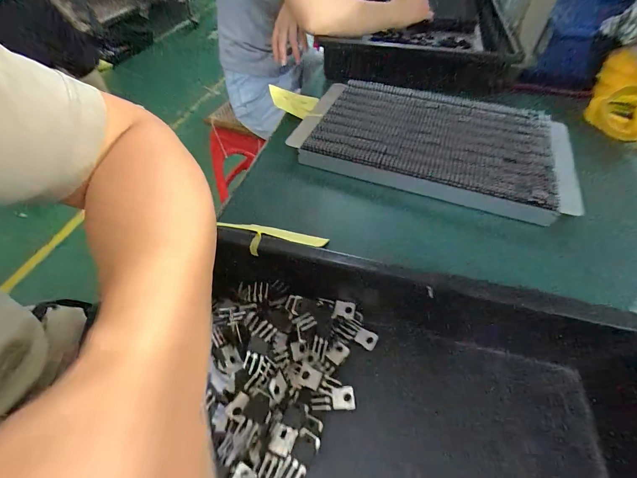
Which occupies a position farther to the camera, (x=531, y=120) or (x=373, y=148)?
(x=531, y=120)

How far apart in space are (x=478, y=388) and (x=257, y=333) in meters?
0.186

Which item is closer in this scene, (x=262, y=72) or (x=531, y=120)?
(x=531, y=120)

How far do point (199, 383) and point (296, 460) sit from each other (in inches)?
5.24

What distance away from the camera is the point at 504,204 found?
0.375 meters

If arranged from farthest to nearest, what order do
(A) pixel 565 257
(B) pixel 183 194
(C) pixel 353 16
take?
(C) pixel 353 16 > (A) pixel 565 257 > (B) pixel 183 194

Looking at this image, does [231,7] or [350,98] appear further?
[231,7]

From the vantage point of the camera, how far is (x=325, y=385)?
0.806ft

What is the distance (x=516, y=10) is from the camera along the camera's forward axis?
69.3 cm

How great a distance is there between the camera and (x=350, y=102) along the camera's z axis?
1.672ft

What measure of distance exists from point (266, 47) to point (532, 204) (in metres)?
0.725

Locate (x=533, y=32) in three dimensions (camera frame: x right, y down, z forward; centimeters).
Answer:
(50.4, -48.5, 71.7)

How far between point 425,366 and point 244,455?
0.517ft

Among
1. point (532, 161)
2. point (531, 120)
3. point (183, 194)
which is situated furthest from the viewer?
point (531, 120)

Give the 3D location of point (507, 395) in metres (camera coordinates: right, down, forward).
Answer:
(0.151, 0.125, 0.245)

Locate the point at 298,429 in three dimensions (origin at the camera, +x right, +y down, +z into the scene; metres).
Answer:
(-0.015, 0.141, 0.227)

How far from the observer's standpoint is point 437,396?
25.2 cm

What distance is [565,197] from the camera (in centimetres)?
36.3

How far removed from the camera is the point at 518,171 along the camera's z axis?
0.389m

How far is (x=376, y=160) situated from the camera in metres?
0.411

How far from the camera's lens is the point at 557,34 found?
65.1 cm

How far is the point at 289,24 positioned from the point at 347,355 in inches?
29.37

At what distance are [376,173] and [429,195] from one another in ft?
0.249
